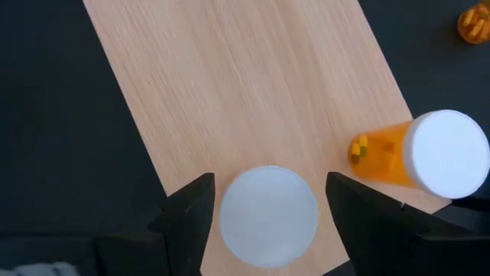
Looking at this photo, which direction (right or left) should the gripper shift to avoid the white cap at pixel column 446, row 149? Left
For the newly placed bottle at pixel column 426, row 153 to come in line with the fixed gripper, does it have to move right? Yes or no? No
in the photo, which way should the gripper shift sideways to get out of the way of the small amber bottle at pixel column 473, row 21? Left
